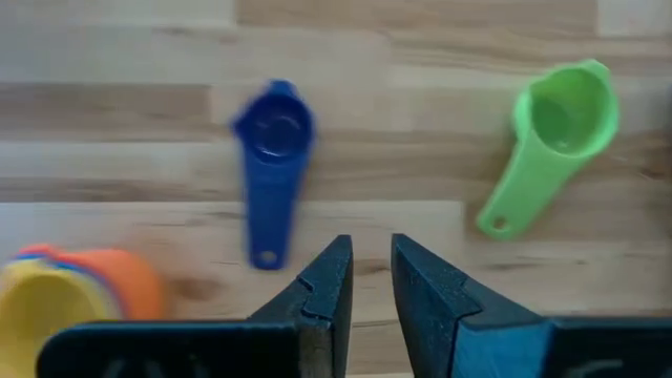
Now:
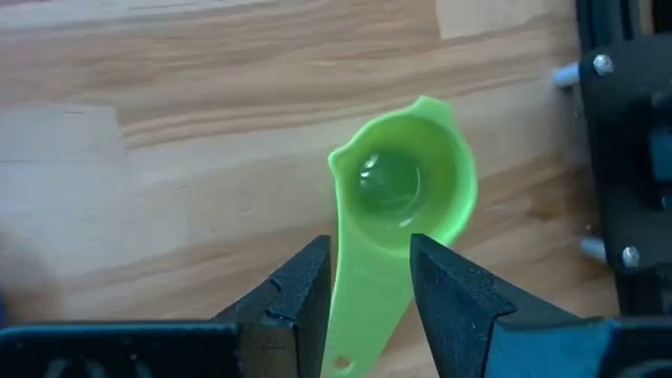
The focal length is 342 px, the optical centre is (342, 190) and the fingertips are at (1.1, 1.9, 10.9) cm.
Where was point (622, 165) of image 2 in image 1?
out of view
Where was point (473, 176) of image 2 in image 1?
[613, 119]
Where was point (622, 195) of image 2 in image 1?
out of view
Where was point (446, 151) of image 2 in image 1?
[593, 104]
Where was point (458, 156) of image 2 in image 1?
[602, 107]
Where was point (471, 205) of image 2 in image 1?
[609, 137]
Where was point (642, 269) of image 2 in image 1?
out of view
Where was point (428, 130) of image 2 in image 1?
[584, 86]
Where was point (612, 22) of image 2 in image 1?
out of view
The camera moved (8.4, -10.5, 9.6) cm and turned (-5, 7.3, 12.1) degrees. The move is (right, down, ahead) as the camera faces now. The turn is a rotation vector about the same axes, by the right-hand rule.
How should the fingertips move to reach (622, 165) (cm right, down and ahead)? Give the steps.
Same point in image 1: out of view, so can't triangulate
Depth ≈ 19.0 cm
Right of the camera ≈ 15.8 cm
Down from the camera ≈ -1.4 cm
Offset = (right, down, depth) − fingertips = (15.8, -1.4, 19.0) − (1.1, 1.9, 10.9) = (14.7, -3.3, 8.1) cm
Between the fingers? no
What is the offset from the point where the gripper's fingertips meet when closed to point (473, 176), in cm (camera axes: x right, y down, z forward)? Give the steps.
Same point in image 1: (613, 119)
Lens distortion: small
Corrected for the turn = (613, 119) rotated by (5, -7.3, -12.1) degrees = (533, 46)
Parallax in y = 46 − 176 = -130 px
Pixels from centre = 46 − 190 = -144 px
Depth = (focal length × move down − pixels from centre × move ahead) ÷ parallax = (342 × (-10.5) − (-144) × 9.6) ÷ (-130) = (-3591 − (-1382.4)) ÷ (-130) = -2208.6 ÷ (-130) = 17.0 cm
Right of the camera = (x − centre x) × depth ÷ focal length = (473 − 342) × 17.0 ÷ 342 = 6.5 cm
Down from the camera = (y − centre y) × depth ÷ focal length = (176 − 190) × 17.0 ÷ 342 = -0.7 cm
Offset = (right, down, depth) − fingertips = (6.5, -0.7, 17.0) − (1.1, 1.9, 10.9) = (5.4, -2.6, 6.1) cm
Between the fingers? no
